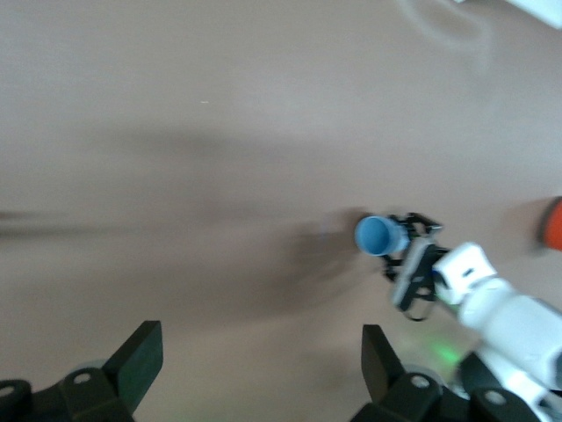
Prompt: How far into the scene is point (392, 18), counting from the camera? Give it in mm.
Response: Its depth is about 607 millimeters.

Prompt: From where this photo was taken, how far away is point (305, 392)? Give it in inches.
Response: Maybe 30.2 inches.

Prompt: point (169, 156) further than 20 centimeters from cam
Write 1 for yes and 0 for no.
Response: 1

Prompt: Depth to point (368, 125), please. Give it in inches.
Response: That's 25.5 inches.

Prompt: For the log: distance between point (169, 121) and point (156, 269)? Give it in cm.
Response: It's about 22.2 centimeters.

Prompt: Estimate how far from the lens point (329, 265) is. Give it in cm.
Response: Its depth is about 69.5 centimeters.

